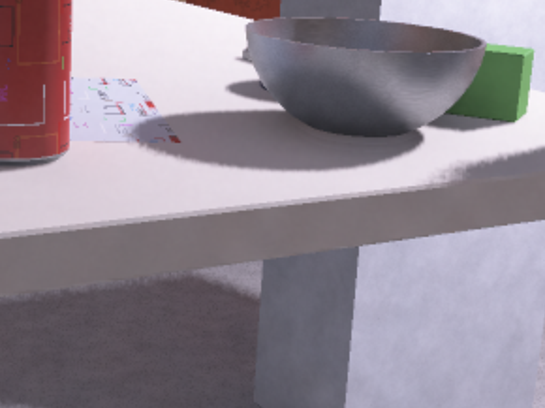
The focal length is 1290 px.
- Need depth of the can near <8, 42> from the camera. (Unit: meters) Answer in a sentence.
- In camera coordinates, the can near <8, 42> has a depth of 0.658 m.
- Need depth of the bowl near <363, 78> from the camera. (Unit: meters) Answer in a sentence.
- In camera coordinates, the bowl near <363, 78> has a depth of 0.762 m.
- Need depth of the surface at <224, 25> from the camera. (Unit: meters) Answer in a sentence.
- In camera coordinates, the surface at <224, 25> has a depth of 1.288 m.
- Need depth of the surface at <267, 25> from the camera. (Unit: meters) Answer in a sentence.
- In camera coordinates, the surface at <267, 25> has a depth of 0.865 m.
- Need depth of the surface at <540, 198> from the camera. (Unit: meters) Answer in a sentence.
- In camera coordinates, the surface at <540, 198> has a depth of 0.753 m.
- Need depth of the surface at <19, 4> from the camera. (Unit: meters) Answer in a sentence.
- In camera coordinates, the surface at <19, 4> has a depth of 0.654 m.
